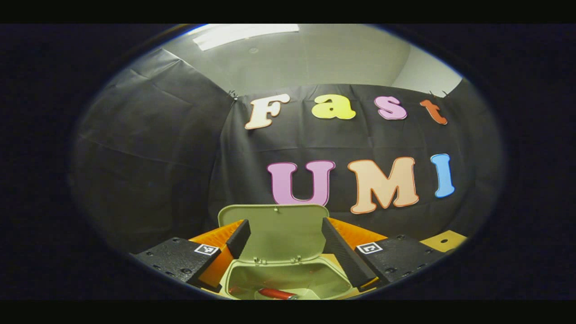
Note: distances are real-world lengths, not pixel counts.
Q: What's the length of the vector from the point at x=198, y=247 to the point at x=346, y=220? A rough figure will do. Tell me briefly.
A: roughly 0.63 metres
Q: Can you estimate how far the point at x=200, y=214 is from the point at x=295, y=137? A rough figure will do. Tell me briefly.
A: Straight line: 0.68 metres.
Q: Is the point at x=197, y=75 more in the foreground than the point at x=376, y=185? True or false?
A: False
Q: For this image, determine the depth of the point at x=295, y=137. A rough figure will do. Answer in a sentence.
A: I'd estimate 0.70 metres.
